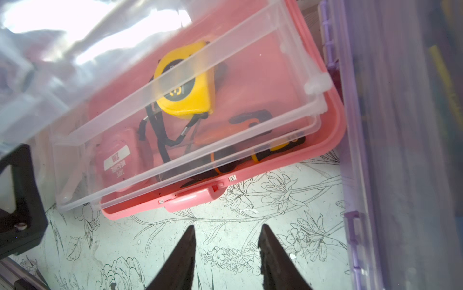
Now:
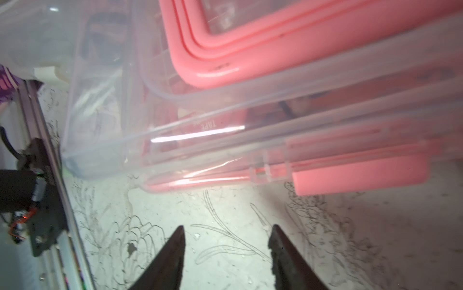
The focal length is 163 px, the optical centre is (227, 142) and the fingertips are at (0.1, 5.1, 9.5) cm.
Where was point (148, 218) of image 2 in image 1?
[112, 258]
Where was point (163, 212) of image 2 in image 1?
[117, 246]
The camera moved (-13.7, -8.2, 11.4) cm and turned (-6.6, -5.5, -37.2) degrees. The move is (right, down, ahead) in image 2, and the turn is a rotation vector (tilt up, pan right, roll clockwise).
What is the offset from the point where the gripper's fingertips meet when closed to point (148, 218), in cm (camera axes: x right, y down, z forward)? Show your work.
Same point in image 1: (112, 258)
Lens distortion: small
Without the rotation = (112, 258) rotated by (6.6, 5.5, 37.2) degrees = (102, 150)
Disparity in y = 150 − 218 = -68 px
Pixels from centre = 150 − 142 = 8 px
Depth = (focal length × move down − pixels from centre × move ahead) ÷ disparity = (163 × (-8.2) − 8 × 11.4) ÷ (-68) = (-1336.6 − 91.2) ÷ (-68) = -1427.8 ÷ (-68) = 21.0 cm
Right of the camera ≈ -10.2 cm
Down from the camera ≈ 9.1 cm
Offset = (right, down, depth) − fingertips = (-10.2, 9.1, 21.0) − (0.1, 5.1, 9.5) = (-10.3, 4.0, 11.5) cm
Between the fingers? no
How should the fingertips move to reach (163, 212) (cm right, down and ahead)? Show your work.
Same point in image 1: (117, 246)
Lens distortion: small
Without the rotation = (117, 246) rotated by (6.6, 5.5, 37.2) degrees = (111, 145)
Disparity in y = 145 − 212 = -67 px
Pixels from centre = 145 − 142 = 3 px
Depth = (focal length × move down − pixels from centre × move ahead) ÷ disparity = (163 × (-8.2) − 3 × 11.4) ÷ (-67) = (-1336.6 − 34.2) ÷ (-67) = -1370.8 ÷ (-67) = 20.5 cm
Right of the camera ≈ -8.1 cm
Down from the camera ≈ 8.1 cm
Offset = (right, down, depth) − fingertips = (-8.1, 8.1, 20.5) − (0.1, 5.1, 9.5) = (-8.2, 3.0, 11.0) cm
Between the fingers? no
